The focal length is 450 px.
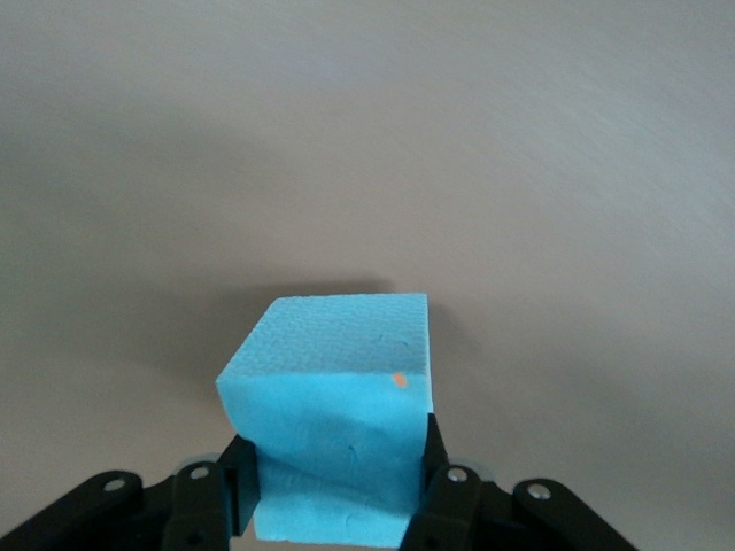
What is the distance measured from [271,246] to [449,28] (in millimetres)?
108

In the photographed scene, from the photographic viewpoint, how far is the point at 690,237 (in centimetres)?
18.1

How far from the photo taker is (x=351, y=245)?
0.609 ft

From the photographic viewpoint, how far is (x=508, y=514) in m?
0.106

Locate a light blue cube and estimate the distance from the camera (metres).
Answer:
(334, 402), 0.121 metres

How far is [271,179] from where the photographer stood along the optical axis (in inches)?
7.03

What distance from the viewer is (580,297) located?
0.623 ft

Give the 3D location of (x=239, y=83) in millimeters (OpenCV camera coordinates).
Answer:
(-50, -75, 168)

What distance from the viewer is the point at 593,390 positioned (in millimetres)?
203

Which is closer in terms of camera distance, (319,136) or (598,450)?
(319,136)

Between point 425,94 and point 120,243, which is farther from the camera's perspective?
point 120,243

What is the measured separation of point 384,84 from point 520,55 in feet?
0.168

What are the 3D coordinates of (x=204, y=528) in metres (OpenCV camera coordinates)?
(-0.033, 0.049, 0.086)

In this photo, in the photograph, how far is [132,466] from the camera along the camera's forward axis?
8.74 inches

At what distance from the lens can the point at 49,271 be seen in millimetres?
192

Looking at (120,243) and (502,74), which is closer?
(502,74)

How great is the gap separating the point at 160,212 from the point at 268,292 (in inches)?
2.16

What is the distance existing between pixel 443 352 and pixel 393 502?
0.264 ft
